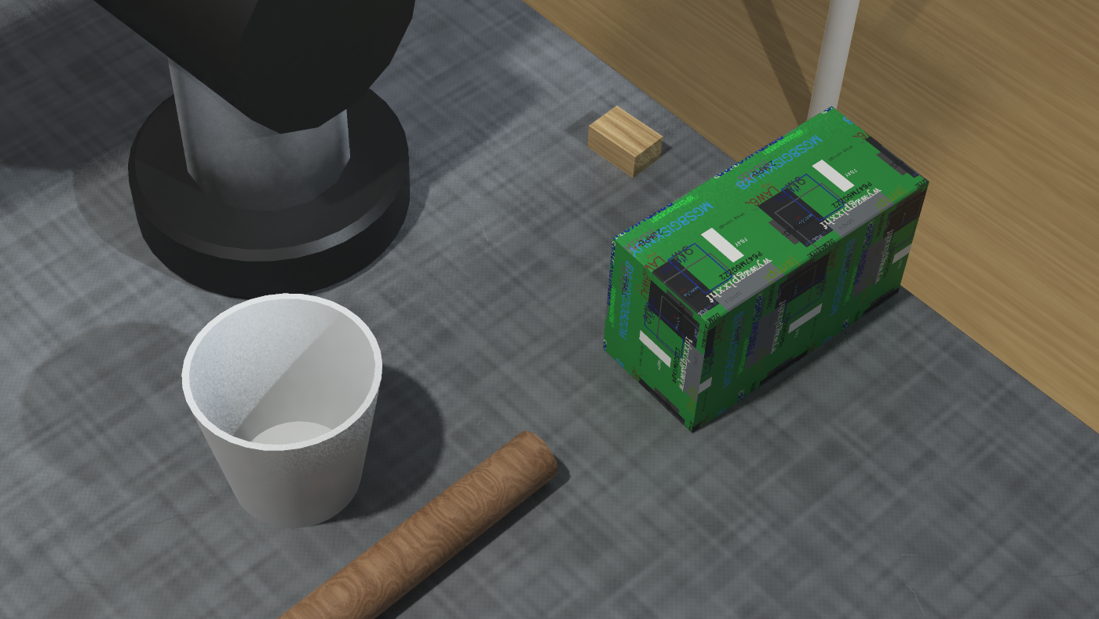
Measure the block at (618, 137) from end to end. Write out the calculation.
Real size ~ 3.8 cm
Endpoints: (594, 121), (654, 161)
Size in the image = sqrt((654 - 594)**2 + (161 - 121)**2) = 72 px
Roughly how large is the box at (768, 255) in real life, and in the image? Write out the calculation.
Real size ~ 16.3 cm
Endpoints: (615, 360), (904, 163)
Size in the image = sqrt((904 - 615)**2 + (360 - 163)**2) = 350 px
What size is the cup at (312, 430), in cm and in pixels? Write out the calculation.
Real size ~ 9.9 cm
Endpoints: (245, 301), (349, 501)
Size in the image = sqrt((349 - 245)**2 + (501 - 301)**2) = 225 px
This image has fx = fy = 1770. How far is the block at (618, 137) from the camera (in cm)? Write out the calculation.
Depth = focal length * real size / size in the image = 1770 * 3.8 / 72 = 93.4 cm
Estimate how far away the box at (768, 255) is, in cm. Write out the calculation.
Depth = focal length * real size / size in the image = 1770 * 16.3 / 350 = 82.4 cm
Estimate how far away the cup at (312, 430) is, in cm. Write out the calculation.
Depth = focal length * real size / size in the image = 1770 * 9.9 / 225 = 77.9 cm
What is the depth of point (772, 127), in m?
1.895
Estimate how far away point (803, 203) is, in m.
0.806
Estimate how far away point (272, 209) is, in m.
0.855
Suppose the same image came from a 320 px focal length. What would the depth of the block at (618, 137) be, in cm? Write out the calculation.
Depth = focal length * real size / size in the image = 320 * 3.8 / 72 = 16.9 cm
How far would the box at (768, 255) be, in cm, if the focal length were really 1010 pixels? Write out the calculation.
Depth = focal length * real size / size in the image = 1010 * 16.3 / 350 = 47.0 cm
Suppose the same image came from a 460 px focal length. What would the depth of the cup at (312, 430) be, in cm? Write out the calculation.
Depth = focal length * real size / size in the image = 460 * 9.9 / 225 = 20.2 cm
